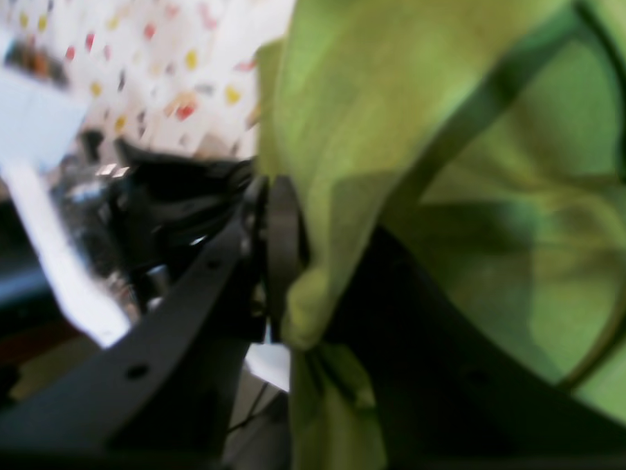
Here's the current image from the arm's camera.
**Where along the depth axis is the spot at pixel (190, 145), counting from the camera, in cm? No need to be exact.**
25 cm.

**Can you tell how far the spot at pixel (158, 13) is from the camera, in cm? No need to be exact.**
24 cm.

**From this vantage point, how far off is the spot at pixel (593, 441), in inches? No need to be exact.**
2 in.

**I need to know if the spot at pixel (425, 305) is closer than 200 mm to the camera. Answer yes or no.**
Yes.

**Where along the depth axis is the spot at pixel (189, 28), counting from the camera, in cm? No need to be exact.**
24 cm.

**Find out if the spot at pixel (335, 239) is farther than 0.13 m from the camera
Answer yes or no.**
No.

